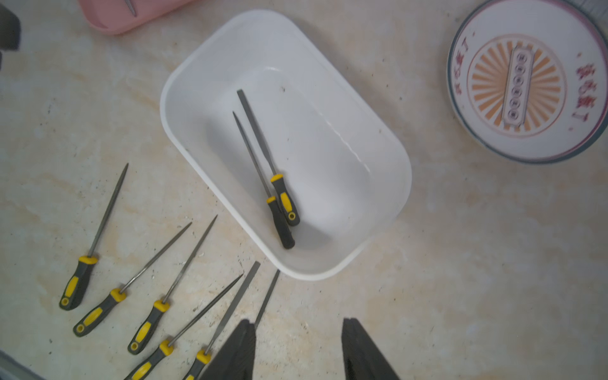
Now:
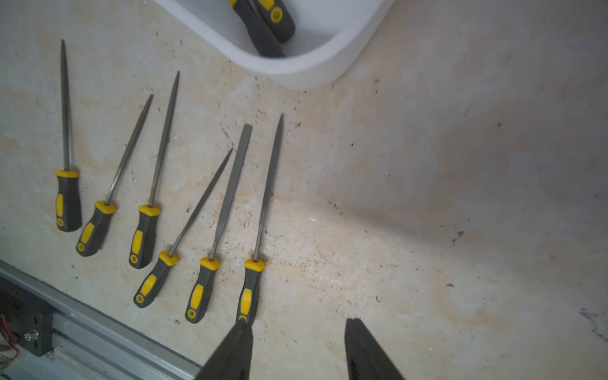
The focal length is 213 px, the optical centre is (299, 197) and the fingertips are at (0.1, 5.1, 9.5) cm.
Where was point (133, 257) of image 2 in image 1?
[134, 344]
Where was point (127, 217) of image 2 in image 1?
[133, 305]
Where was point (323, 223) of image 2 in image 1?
[295, 337]
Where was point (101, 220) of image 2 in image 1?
[111, 306]
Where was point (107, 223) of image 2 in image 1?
[112, 307]
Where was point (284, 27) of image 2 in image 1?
[294, 221]
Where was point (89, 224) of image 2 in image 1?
[98, 308]
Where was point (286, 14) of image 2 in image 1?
[297, 216]
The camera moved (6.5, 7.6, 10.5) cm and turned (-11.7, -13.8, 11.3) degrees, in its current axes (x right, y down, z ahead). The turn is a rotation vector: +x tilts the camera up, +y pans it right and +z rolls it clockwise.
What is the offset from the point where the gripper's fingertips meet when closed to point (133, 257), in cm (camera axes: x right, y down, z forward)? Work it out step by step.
Match in image 1: (134, 344)
Lens distortion: small
Corrected for the turn = (134, 344) rotated by (11.7, 13.8, -11.3) degrees = (237, 293)
Disparity in x = 237 − 133 = 104 px
Pixels from centre = 237 − 299 = -62 px
Depth = (focal length × move right − pixels from centre × move ahead) ÷ disparity = (213 × 6.5 − (-62) × 10.5) ÷ 104 = (1384.5 − (-651)) ÷ 104 = 2035.5 ÷ 104 = 19.6 cm
Right of the camera ≈ -15.3 cm
Down from the camera ≈ 5.1 cm
Offset = (right, down, depth) − fingertips = (-15.3, 5.1, 19.6) − (0.1, 5.1, 9.5) = (-15.4, 0.0, 10.1) cm
Between the fingers? no
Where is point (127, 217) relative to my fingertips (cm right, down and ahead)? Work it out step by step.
Match in image 1: (133, 305)
Lens distortion: small
Corrected for the turn = (133, 305) rotated by (11.7, 13.8, -11.3) degrees = (227, 265)
Disparity in x = 227 − 127 = 100 px
Pixels from centre = 227 − 299 = -72 px
Depth = (focal length × move right − pixels from centre × move ahead) ÷ disparity = (213 × 6.5 − (-72) × 10.5) ÷ 100 = (1384.5 − (-756)) ÷ 100 = 2140.5 ÷ 100 = 21.4 cm
Right of the camera ≈ -17.4 cm
Down from the camera ≈ 1.8 cm
Offset = (right, down, depth) − fingertips = (-17.4, 1.8, 21.4) − (0.1, 5.1, 9.5) = (-17.5, -3.3, 11.9) cm
Between the fingers? no
